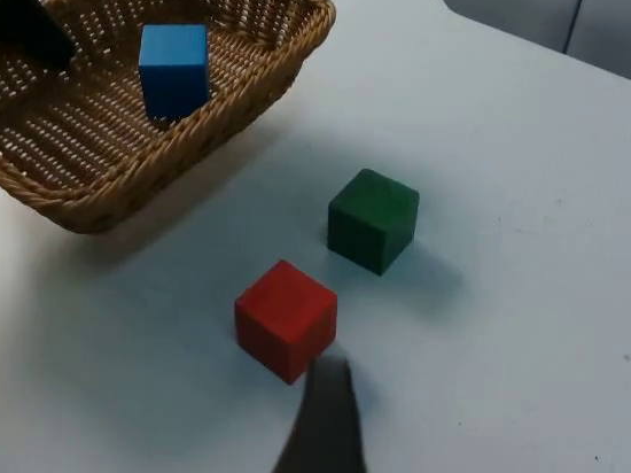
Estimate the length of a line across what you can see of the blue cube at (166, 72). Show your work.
Physical size ≈ 5.1 cm
Edge pixels: (139, 72), (208, 72)
Size in pixels = 208 - 139 = 69 px
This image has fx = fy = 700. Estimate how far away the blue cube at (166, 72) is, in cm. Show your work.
Depth = focal length * physical size / size in pixels = 700 * 5.1 / 69 = 51.7 cm
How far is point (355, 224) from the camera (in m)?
0.507
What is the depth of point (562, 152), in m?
0.616
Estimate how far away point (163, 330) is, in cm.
49.8
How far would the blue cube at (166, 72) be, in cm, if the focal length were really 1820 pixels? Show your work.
Depth = focal length * physical size / size in pixels = 1820 * 5.1 / 69 = 134.5 cm
